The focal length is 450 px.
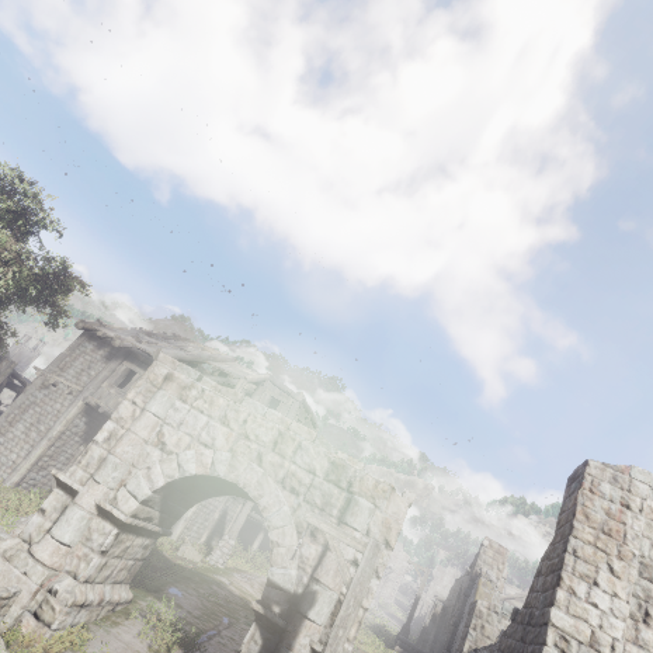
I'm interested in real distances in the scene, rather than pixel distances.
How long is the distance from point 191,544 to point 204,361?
868 cm

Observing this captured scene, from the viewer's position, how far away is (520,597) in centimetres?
3758

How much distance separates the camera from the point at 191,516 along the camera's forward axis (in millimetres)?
20981

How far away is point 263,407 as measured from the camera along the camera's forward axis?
37.4 feet

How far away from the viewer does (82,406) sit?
19461mm

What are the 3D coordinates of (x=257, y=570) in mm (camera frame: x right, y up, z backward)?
(-3582, -12663, -22914)

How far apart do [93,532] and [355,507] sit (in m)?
5.95

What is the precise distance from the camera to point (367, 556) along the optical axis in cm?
776

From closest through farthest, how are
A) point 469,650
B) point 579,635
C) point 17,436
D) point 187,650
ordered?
point 579,635, point 187,650, point 469,650, point 17,436

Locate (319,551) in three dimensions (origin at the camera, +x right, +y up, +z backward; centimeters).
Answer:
(-17, -490, -968)

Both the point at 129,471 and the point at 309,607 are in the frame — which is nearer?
the point at 309,607

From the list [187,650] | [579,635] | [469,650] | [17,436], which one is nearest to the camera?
[579,635]

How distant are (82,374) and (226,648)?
45.0 feet

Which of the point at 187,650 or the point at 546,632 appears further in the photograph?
the point at 187,650

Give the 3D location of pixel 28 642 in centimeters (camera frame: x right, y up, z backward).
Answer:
(-582, -620, -858)

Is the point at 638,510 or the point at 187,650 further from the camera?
the point at 187,650

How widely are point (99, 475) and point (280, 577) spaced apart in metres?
4.81

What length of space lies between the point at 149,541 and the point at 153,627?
1967mm

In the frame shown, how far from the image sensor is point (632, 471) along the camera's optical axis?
33.3ft

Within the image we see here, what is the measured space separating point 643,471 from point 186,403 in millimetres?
10865

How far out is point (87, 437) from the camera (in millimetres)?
20406

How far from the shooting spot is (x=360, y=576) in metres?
7.61

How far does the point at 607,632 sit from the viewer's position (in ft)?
28.6
